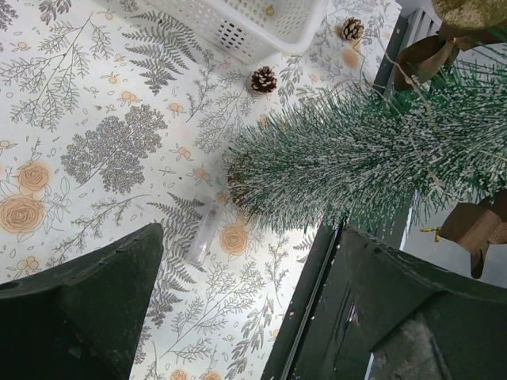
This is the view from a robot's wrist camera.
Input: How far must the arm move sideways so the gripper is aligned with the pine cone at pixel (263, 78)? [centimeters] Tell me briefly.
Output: For the pine cone at pixel (263, 78): 1.2 cm right.
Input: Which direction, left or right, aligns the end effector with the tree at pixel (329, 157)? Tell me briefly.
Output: Right, as far as I can tell.
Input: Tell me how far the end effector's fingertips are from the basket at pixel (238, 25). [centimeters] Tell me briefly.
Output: 29.6 cm, roughly.
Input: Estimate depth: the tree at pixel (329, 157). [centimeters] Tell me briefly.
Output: Looks like 21.8 cm.
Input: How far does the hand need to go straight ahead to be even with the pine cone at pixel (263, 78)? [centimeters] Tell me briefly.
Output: Approx. 32.7 cm.
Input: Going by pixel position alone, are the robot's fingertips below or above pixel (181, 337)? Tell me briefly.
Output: In the image, the robot's fingertips are above pixel (181, 337).
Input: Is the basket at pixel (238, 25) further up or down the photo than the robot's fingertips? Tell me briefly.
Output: The basket at pixel (238, 25) is further up in the photo.
